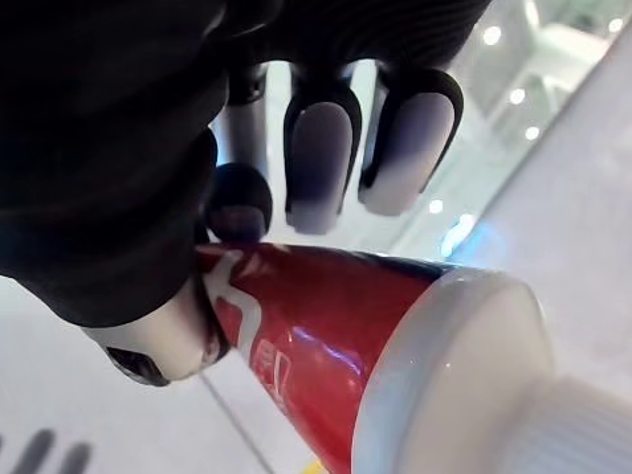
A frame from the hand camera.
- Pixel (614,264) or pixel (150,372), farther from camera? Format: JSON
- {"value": "pixel (614,264)"}
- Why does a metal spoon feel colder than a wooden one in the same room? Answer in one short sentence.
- Metal conducts heat away from the skin faster than wood does.
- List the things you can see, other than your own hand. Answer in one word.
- Tube
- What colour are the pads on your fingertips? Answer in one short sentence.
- The pads on your fingertips are whitish-grey.
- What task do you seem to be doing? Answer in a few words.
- Gripping a toothpaste-like tube
